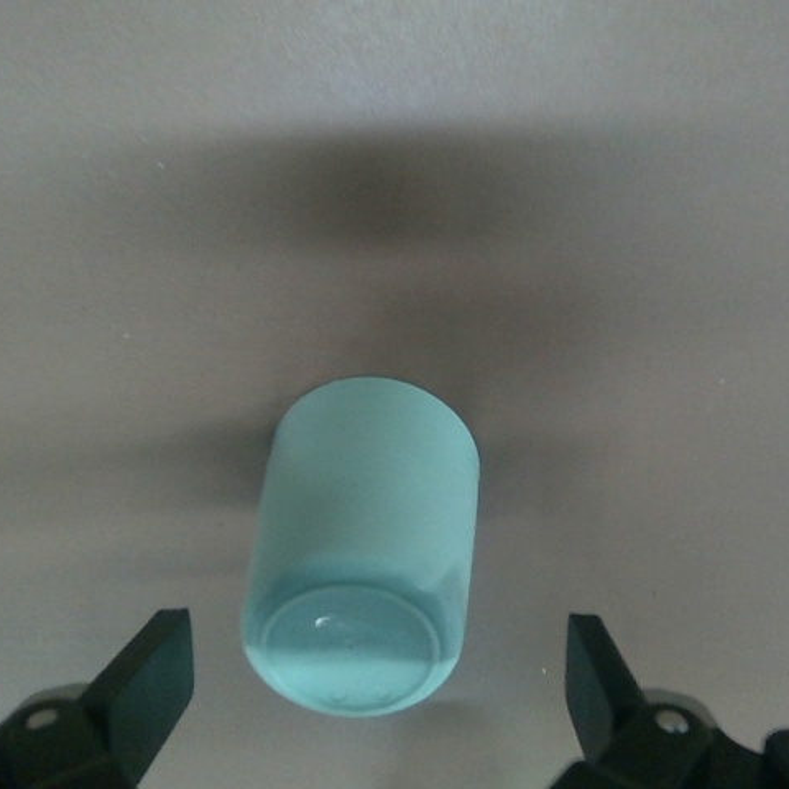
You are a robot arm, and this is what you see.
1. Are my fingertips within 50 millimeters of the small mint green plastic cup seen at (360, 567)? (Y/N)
Y.
